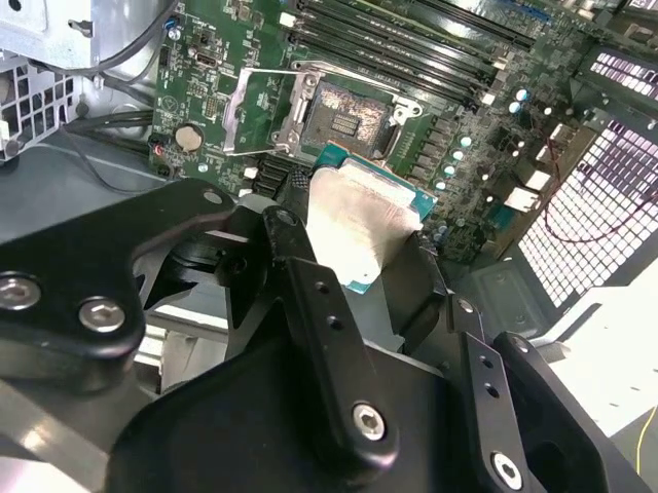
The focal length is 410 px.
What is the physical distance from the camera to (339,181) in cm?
14.3

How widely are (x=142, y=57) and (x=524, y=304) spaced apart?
1.100 feet

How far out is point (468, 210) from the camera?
35.7 cm

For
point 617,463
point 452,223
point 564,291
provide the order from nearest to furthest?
point 617,463
point 564,291
point 452,223

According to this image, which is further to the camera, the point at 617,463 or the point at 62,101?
the point at 62,101

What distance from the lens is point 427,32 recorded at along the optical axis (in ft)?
0.90

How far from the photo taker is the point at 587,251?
261 mm

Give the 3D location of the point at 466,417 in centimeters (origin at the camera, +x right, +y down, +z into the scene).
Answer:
(2.6, 3.2, 7.5)

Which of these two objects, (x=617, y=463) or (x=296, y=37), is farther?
(x=296, y=37)

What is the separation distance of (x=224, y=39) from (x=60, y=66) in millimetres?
108

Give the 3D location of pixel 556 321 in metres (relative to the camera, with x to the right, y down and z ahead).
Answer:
(0.151, 0.051, 0.267)

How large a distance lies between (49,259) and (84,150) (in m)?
0.31

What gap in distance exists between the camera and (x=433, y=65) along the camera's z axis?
287mm

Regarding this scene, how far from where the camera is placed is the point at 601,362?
1.563ft

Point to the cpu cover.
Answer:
[233, 112]

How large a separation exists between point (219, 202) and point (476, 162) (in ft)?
0.92

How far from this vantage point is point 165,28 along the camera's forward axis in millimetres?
260

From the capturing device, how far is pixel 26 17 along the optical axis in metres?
0.20
